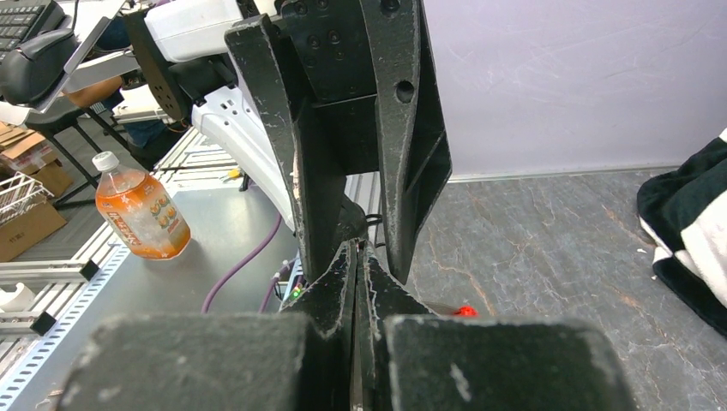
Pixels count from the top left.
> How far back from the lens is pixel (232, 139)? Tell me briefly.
44.6 cm from the camera.
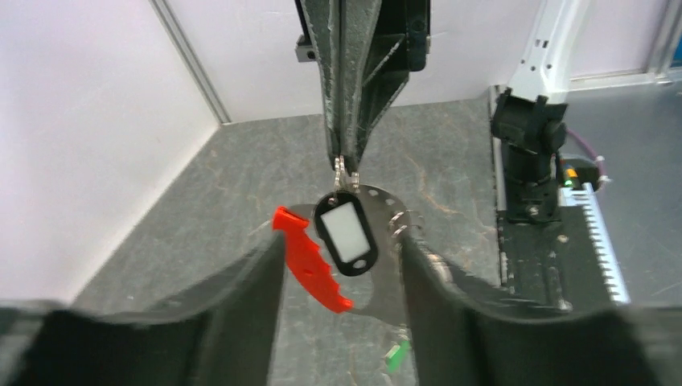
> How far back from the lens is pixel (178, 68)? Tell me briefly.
88.2 cm from the camera.
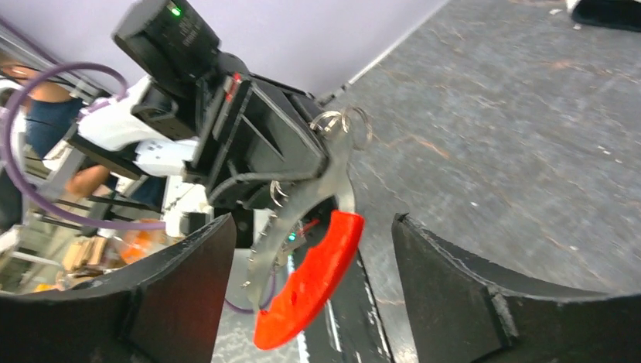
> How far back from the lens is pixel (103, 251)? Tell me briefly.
262.4 cm from the camera.
